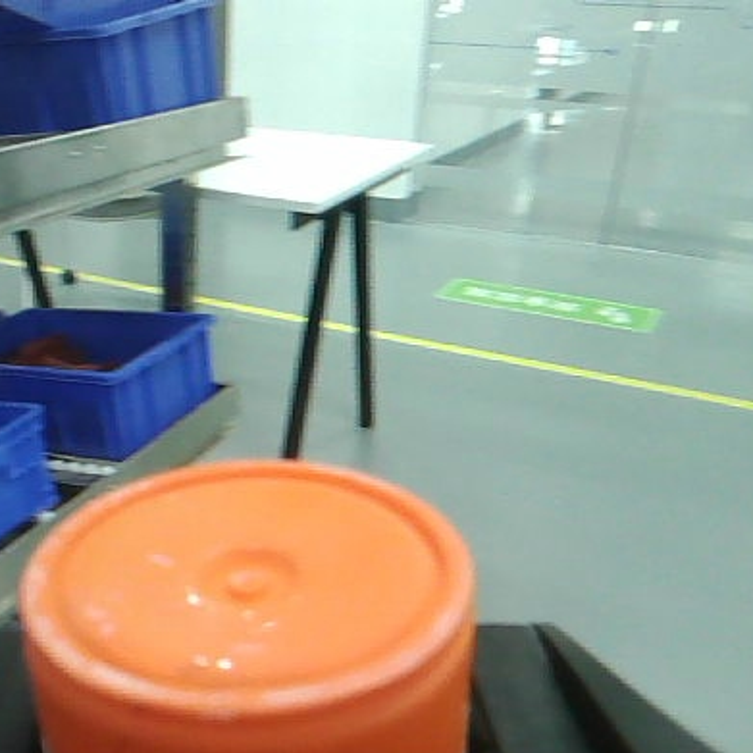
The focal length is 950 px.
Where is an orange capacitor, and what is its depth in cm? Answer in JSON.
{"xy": [253, 676], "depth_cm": 8.1}
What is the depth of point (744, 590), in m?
2.372
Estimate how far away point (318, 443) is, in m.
3.157
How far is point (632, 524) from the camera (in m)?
2.645
